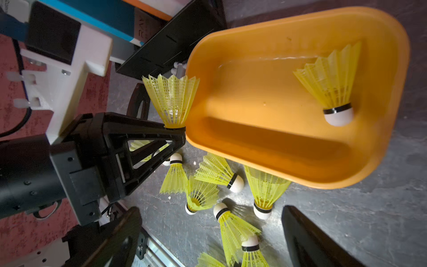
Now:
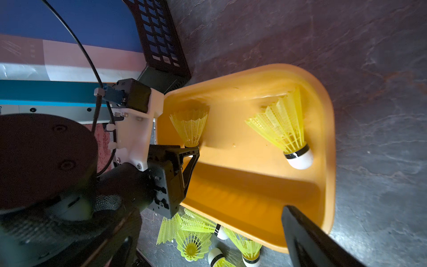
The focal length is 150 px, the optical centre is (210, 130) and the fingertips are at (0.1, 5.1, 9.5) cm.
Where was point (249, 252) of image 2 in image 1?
[267, 199]
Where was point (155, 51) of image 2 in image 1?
out of view
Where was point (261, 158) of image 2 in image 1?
[292, 118]
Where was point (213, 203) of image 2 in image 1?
[237, 152]
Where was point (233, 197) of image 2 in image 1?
[255, 152]
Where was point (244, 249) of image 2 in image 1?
[260, 196]
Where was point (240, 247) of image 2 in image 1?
[257, 194]
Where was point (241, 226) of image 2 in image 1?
[270, 167]
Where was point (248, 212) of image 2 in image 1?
[274, 161]
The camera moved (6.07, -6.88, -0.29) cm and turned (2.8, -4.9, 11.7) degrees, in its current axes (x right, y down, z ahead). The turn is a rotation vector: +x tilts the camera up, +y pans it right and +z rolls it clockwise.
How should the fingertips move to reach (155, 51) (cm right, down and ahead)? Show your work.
In image 1: out of view, so can't triangulate
Depth ≈ 25.4 cm
Right of the camera ≈ -9.4 cm
Down from the camera ≈ -12.6 cm
From the fingertips = (right, down, depth) − fingertips = (-9.4, -12.6, 25.4) − (0.1, 5.1, 9.5) = (-9.5, -17.7, 15.9) cm
Would closing now pinch that exact spot? no
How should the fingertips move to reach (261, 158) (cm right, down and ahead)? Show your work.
In image 1: (292, 118)
Lens distortion: small
With the camera's turn undone = (292, 118) rotated by (-2.8, 4.9, -11.7) degrees = (305, 106)
Shift in y = 106 − 158 = -52 px
Pixels from centre = 106 − 130 = -24 px
Depth = (focal length × move down − pixels from centre × move ahead) / shift = (150 × (-6.88) − (-24) × (-0.29)) / (-52) = (-1032 − 6.96) / (-52) = -1038.96 / (-52) = 20.0 cm
Right of the camera ≈ 6.8 cm
Down from the camera ≈ 3.5 cm
From the fingertips = (right, down, depth) − fingertips = (6.8, 3.5, 20.0) − (0.1, 5.1, 9.5) = (6.7, -1.6, 10.5) cm
Would closing now pinch that exact spot? no
